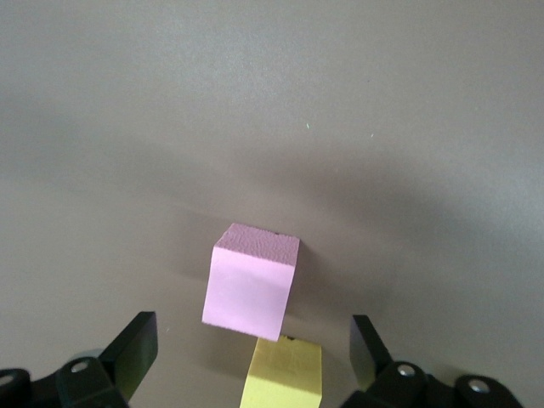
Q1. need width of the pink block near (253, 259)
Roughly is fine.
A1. 6 cm

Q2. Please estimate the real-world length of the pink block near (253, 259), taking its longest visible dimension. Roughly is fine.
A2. 8 cm

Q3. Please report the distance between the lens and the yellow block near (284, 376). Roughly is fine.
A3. 26 cm

